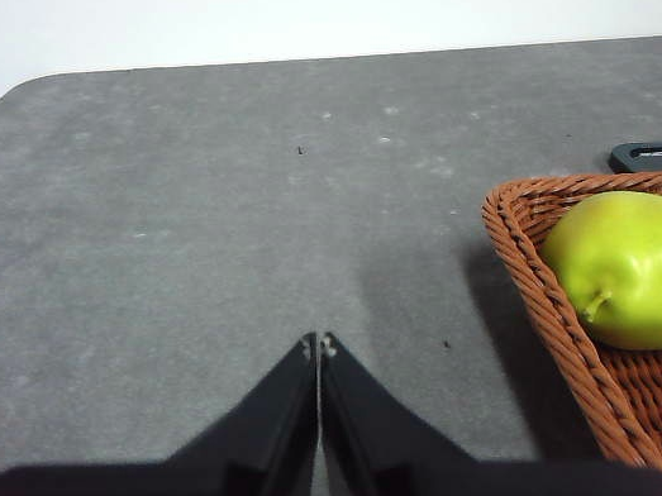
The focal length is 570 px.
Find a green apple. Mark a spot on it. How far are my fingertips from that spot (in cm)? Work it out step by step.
Where the fingertips would meet: pixel (318, 352), depth ≈ 13.3 cm
Green apple: pixel (633, 268), depth ≈ 22.9 cm
Forward = object depth − fingertip depth = 22.9 − 13.3 = 9.6 cm
Right of the fingertips ≈ 12.5 cm
Down from the fingertips ≈ -1.4 cm
Straight-line distance = √(forward² + right² + down²) = √(9.6² + 12.5² + (-1.4)²) = 15.8 cm
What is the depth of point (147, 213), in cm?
42.7
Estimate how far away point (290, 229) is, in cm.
40.1
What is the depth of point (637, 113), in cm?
54.3
